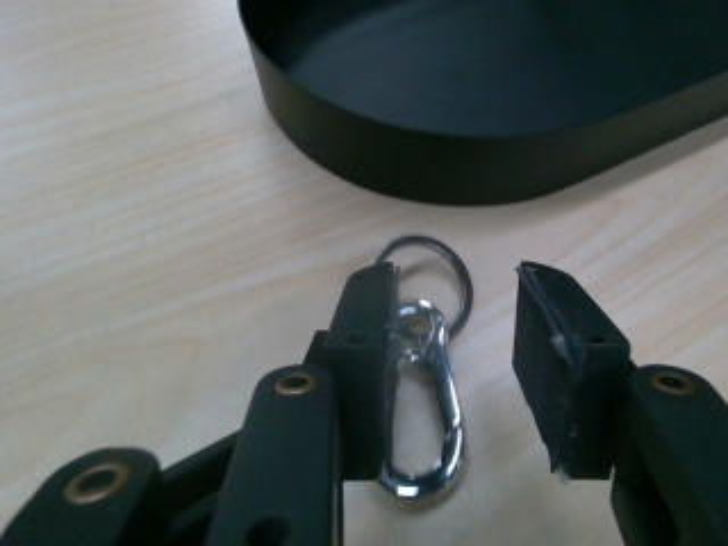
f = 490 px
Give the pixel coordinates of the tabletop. (98, 228)
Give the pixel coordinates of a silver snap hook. (424, 396)
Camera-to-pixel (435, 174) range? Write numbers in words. fourteen centimetres
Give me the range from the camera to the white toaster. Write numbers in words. no white toaster in view
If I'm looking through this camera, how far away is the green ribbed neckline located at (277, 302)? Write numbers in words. no green ribbed neckline in this image
